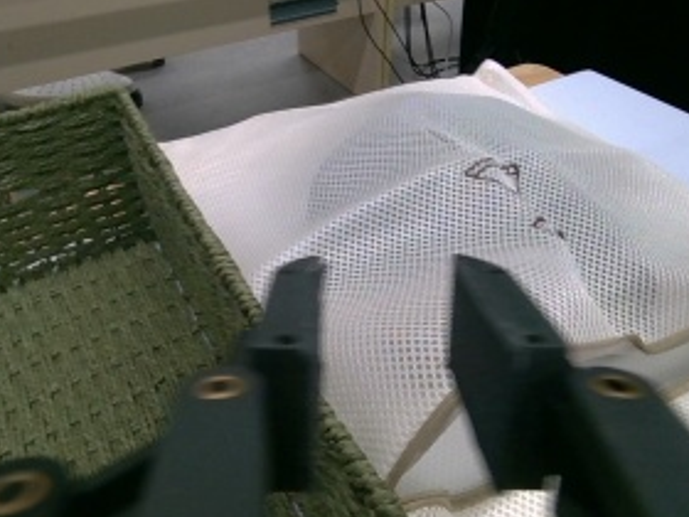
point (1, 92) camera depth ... 122 cm
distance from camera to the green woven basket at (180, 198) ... 25 cm
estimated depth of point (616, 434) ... 6 cm
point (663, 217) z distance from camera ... 39 cm
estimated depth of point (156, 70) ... 201 cm
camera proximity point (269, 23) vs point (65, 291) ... Point (65, 291)
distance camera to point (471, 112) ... 42 cm
